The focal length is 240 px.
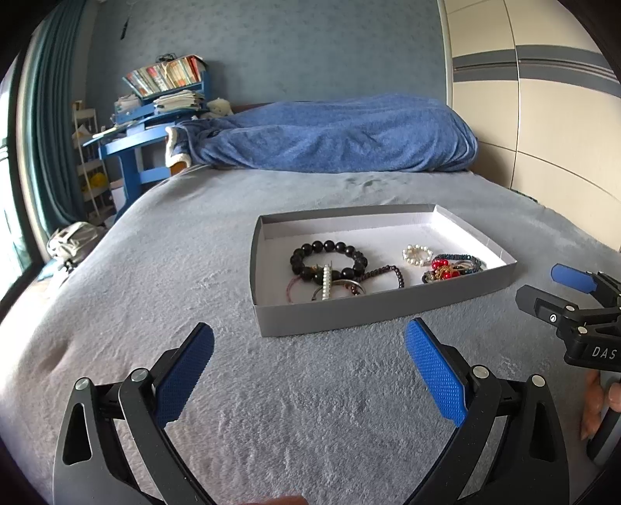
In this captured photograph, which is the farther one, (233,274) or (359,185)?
(359,185)

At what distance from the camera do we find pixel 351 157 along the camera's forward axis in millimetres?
879

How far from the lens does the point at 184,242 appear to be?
34.1 cm

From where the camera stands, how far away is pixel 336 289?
0.236m

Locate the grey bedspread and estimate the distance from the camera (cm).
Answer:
(163, 272), 26.7 cm

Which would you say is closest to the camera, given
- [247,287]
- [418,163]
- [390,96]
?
[247,287]

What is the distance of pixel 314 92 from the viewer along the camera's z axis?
142.7 cm

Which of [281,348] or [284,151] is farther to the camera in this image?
[284,151]

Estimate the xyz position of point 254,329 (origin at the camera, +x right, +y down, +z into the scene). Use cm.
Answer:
(-4.9, 6.2, 19.6)

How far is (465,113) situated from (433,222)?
1795mm

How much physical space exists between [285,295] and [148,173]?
1.838m

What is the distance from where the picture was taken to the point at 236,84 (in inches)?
52.00

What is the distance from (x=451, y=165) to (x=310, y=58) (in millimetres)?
1274

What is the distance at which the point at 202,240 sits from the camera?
0.348 metres

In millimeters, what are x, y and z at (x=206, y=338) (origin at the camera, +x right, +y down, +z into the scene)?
(-48, 38, 99)

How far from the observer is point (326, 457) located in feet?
0.334

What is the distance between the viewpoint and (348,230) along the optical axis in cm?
35.4

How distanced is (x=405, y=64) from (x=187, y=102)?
5.340 feet

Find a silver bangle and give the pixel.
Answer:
(346, 286)
